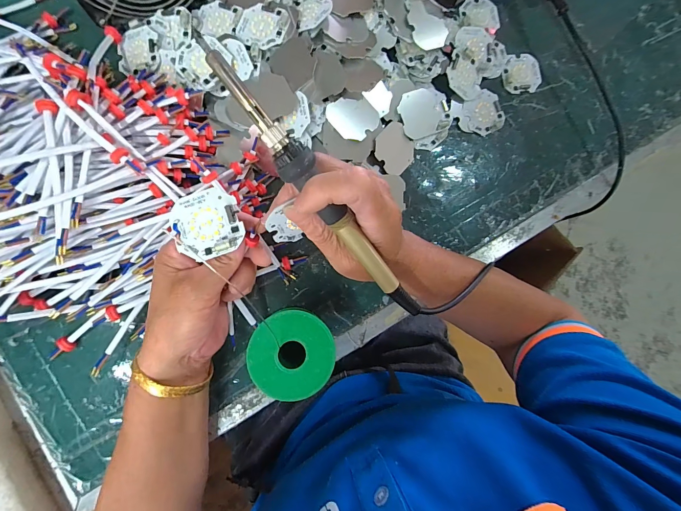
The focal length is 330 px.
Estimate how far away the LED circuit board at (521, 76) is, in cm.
38.1
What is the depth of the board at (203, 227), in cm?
22.1
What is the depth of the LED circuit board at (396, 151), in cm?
34.4
